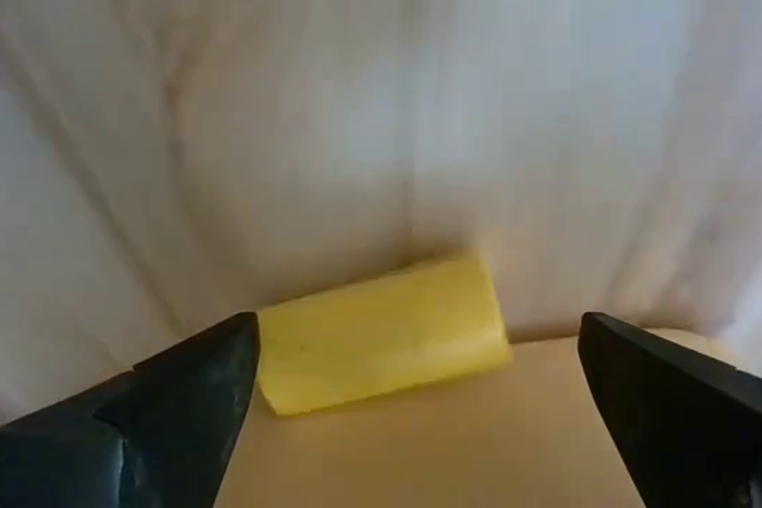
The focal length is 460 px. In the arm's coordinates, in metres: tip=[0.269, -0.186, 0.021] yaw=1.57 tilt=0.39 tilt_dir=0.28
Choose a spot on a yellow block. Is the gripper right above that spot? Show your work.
Yellow block: at (381, 335)
Going straight down, the gripper lands at: (411, 306)
Offset right in the image ≈ -0.008 m
Offset up in the image ≈ -0.005 m
Image right, in the arm's axes = (cos(yaw), sin(yaw)) = (cos(1.57), sin(1.57)) = (0.001, 1.000)
Image up, in the arm's axes = (-sin(yaw), cos(yaw)) = (-1.000, 0.001)
Move = offset right × image right + offset up × image up = -0.008 × (0.001, 1.000) + (-0.005) × (-1.000, 0.001) = (0.005, -0.008) m
Target = tip + move = (0.269, -0.186) + (0.005, -0.008) = (0.274, -0.194) m
Distance to move = √(0.005² + (-0.008)²) = 0.009 m
Lined up (within 0.02 m)? 0.009 < 0.02, so yes
